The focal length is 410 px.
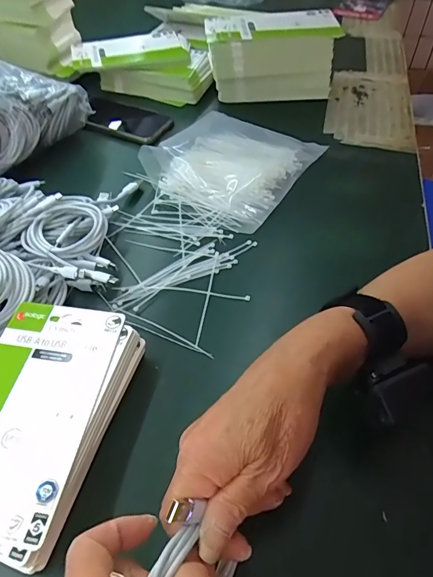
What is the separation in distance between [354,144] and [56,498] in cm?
55.1

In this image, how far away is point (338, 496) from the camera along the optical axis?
330 millimetres

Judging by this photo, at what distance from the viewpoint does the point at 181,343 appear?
39.2 cm

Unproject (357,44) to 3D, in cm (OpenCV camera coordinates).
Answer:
(25.8, -44.7, 75.6)

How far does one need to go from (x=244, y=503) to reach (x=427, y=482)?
6.60 inches

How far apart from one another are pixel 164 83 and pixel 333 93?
10.37 inches

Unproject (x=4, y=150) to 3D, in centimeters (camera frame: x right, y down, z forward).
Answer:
(-25.4, -16.4, 49.4)

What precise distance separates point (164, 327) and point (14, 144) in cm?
30.7

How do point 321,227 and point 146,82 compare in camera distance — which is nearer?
point 321,227

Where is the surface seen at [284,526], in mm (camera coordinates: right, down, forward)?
(52, 182, 316)

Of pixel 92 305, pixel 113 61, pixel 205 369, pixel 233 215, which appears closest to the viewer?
pixel 205 369

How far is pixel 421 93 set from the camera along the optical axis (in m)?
1.151

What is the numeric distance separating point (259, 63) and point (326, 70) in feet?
0.331

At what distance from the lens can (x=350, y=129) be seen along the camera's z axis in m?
0.600

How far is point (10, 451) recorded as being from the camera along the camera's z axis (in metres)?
0.290

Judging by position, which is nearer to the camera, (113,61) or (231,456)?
(231,456)

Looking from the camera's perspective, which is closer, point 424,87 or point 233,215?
point 233,215

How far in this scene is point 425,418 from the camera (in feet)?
1.065

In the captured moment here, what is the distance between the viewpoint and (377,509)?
0.325 meters

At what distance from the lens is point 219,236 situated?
476 mm

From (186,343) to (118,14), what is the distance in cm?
131.5

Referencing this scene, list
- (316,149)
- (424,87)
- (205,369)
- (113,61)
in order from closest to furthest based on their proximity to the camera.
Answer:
(205,369), (316,149), (113,61), (424,87)

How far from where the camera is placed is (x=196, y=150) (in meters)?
0.561
